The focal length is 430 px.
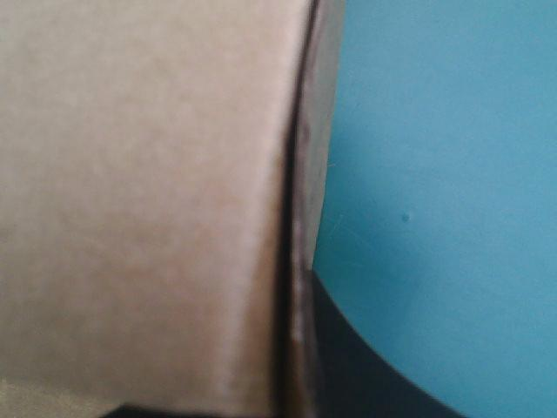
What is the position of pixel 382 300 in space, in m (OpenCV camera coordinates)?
(0.054, 0.058, 0.224)

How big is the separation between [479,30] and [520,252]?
11.3 centimetres

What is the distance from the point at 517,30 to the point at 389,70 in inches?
2.51

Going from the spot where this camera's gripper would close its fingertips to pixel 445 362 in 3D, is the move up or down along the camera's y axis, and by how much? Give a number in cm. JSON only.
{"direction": "down", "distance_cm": 5.5}

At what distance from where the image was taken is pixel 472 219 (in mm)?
217

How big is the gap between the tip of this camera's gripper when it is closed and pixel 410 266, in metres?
0.120

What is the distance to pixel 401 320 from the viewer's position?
0.222 m

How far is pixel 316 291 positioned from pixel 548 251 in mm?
163

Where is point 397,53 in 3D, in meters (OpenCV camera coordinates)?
(0.063, -0.071, 0.227)

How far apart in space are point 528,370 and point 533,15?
0.175m

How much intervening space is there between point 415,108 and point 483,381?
141 millimetres

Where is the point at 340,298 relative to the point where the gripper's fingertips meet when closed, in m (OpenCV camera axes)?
(0.032, 0.026, 0.106)

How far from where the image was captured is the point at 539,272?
0.211 meters

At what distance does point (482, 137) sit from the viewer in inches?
8.57

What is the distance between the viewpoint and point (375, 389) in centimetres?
6.7

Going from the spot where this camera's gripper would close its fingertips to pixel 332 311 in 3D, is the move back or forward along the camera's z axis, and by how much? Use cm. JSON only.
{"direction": "back", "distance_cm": 2.6}

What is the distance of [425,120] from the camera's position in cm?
22.3

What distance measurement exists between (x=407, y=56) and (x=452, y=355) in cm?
15.4

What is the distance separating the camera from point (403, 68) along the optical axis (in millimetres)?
226

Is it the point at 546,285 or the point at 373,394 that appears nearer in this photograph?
the point at 373,394

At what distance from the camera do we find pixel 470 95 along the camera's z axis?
21.9 centimetres

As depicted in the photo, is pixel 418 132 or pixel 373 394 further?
pixel 418 132

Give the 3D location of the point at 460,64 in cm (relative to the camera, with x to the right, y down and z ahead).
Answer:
(9.3, -6.4, 22.1)

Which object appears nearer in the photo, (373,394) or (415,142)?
(373,394)

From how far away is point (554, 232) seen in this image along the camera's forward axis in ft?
0.692
